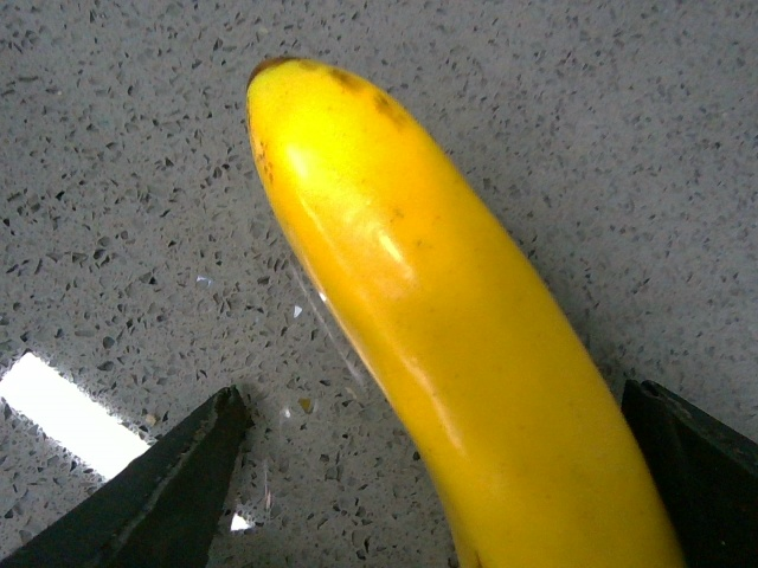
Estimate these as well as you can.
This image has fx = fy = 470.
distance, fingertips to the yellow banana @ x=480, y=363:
29 millimetres.
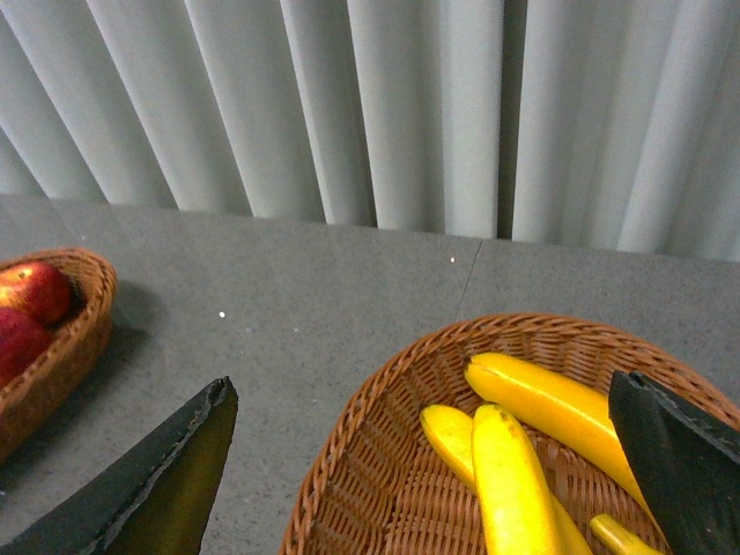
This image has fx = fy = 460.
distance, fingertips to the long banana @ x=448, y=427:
224 millimetres.
